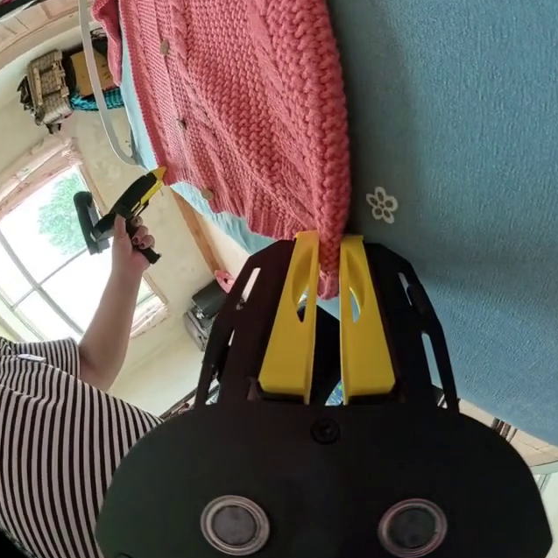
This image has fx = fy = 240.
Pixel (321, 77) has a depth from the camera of 6.2 centimeters.
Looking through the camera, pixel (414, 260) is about 9.6 centimeters away.
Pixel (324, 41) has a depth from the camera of 5.4 centimeters.
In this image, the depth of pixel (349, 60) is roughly 5.8 centimeters.
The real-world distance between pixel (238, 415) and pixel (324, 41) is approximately 10.9 centimeters.
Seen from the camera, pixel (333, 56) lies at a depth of 5.7 centimeters.
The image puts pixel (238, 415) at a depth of 5.4 centimeters.
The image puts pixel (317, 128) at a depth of 7.4 centimeters.
